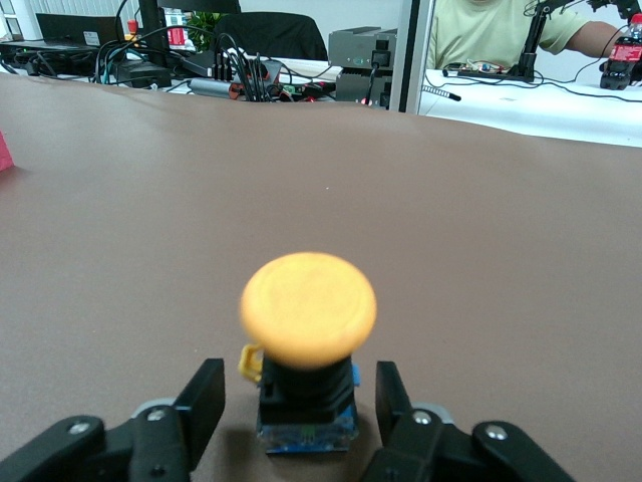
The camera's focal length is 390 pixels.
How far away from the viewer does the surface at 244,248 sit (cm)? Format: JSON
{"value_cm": 27.0}
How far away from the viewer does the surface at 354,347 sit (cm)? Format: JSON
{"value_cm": 10.6}
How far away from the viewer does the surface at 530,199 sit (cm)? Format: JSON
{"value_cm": 35.1}
